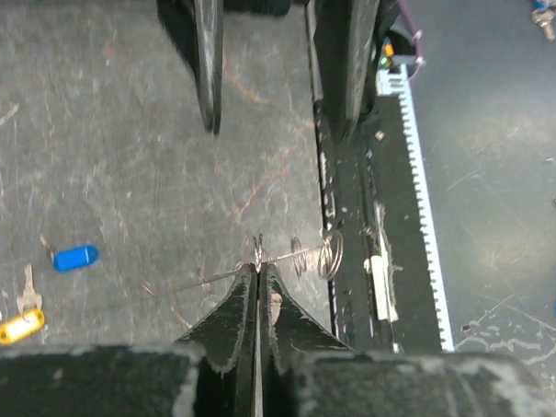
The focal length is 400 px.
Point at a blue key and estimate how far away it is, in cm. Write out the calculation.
Pixel: (74, 258)
Opposite edges: (53, 264), (98, 252)
Span in the image = sqrt((98 - 53)^2 + (264 - 252)^2) = 47 px
True span: about 4.7 cm
Depth = focal length * true span / span in the image = 400 * 4.7 / 47 = 40.0 cm
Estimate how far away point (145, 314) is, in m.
0.419
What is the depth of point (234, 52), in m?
0.531
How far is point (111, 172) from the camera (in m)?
0.466
